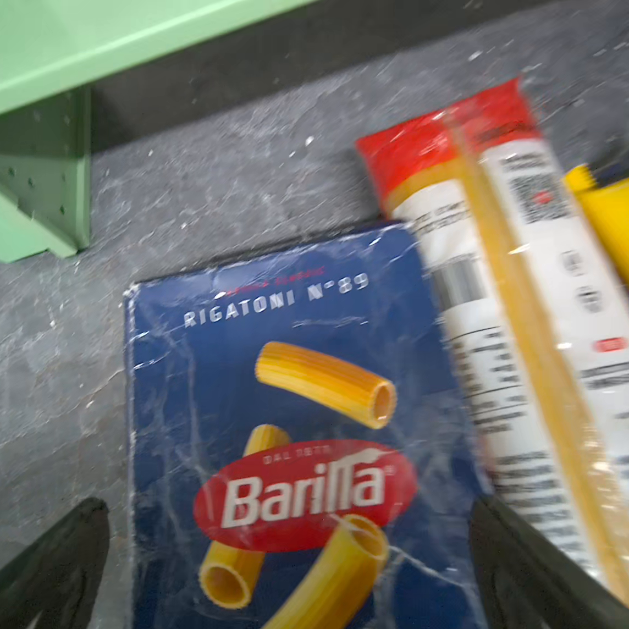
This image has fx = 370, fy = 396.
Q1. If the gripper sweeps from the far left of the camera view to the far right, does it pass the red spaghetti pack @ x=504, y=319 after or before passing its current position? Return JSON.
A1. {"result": "after"}

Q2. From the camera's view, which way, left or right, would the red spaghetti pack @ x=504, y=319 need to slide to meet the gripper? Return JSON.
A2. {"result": "left"}

